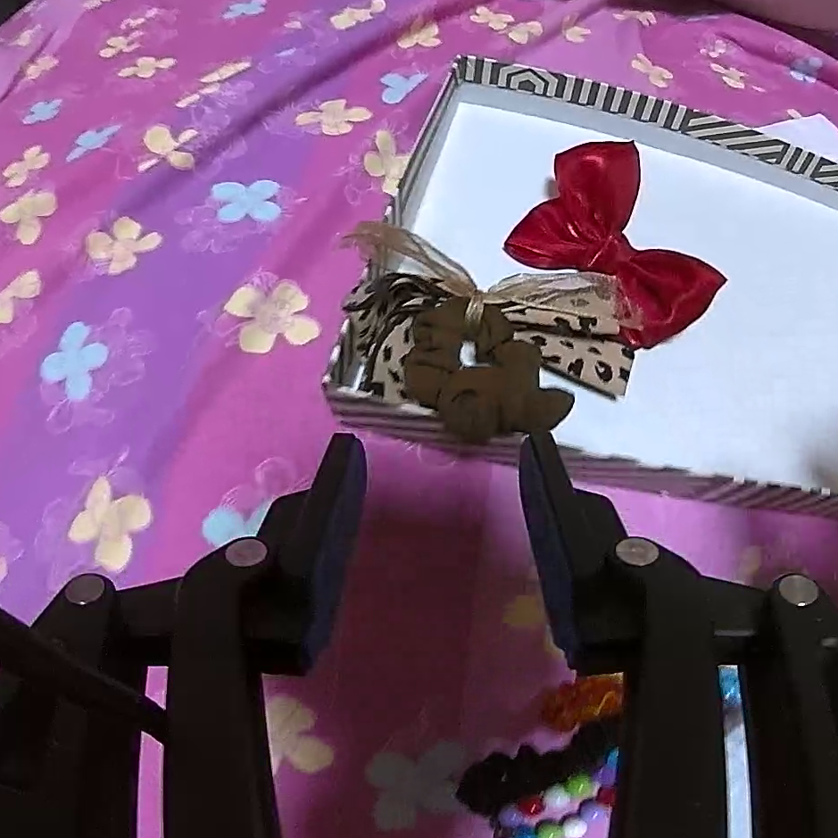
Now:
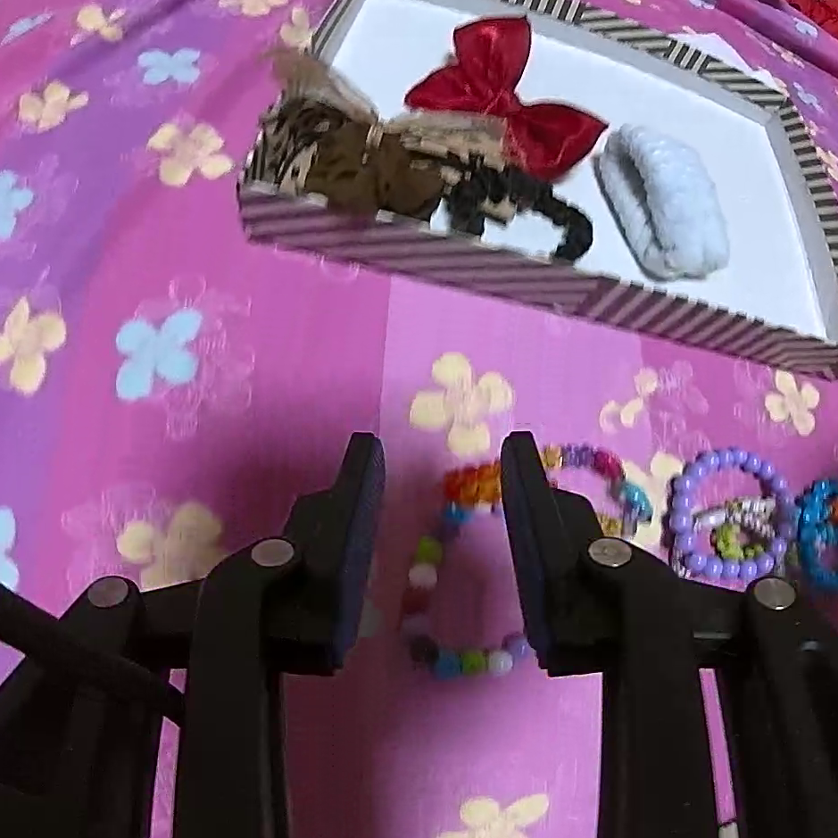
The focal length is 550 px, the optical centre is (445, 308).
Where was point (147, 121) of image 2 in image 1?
[225, 271]
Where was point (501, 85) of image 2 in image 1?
[609, 226]
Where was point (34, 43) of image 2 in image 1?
[101, 164]
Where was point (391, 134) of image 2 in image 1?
[492, 305]
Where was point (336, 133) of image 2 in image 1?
[431, 311]
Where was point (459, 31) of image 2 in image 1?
[560, 157]
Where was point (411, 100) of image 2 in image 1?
[510, 247]
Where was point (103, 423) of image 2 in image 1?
hidden
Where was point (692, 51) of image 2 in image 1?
[805, 154]
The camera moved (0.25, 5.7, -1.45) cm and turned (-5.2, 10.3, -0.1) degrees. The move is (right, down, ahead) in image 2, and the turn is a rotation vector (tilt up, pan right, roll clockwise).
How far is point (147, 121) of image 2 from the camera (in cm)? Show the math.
Same point in image 1: (225, 271)
Lens distortion: too large to triangulate
Depth by eye ~ 24.7 cm
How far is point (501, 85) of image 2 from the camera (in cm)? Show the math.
Same point in image 1: (609, 226)
Lens distortion: too large to triangulate
Depth by eye ~ 27.9 cm
